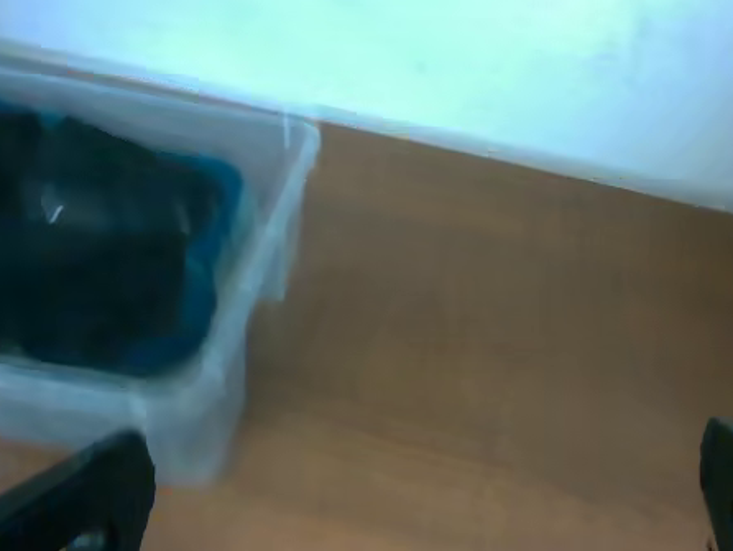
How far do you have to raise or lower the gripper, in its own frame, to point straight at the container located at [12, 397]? 9.7 centimeters down.
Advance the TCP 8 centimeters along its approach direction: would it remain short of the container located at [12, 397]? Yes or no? Yes.
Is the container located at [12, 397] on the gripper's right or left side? left
